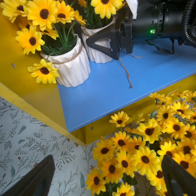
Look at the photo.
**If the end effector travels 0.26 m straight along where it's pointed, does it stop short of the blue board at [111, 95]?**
No

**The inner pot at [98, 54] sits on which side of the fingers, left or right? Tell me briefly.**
The inner pot at [98, 54]? left.

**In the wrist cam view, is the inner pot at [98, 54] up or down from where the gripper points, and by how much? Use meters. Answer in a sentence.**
The inner pot at [98, 54] is 0.055 m up.

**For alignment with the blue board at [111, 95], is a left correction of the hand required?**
No

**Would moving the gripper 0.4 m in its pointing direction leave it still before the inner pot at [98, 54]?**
No

